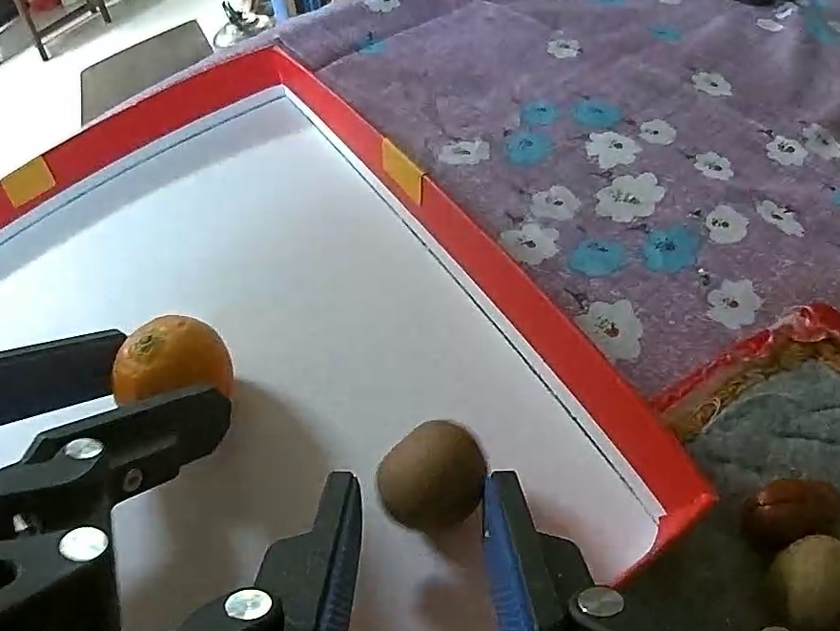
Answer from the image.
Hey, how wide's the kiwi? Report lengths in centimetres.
2.5 cm

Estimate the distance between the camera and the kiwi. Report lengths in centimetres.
12.1 cm

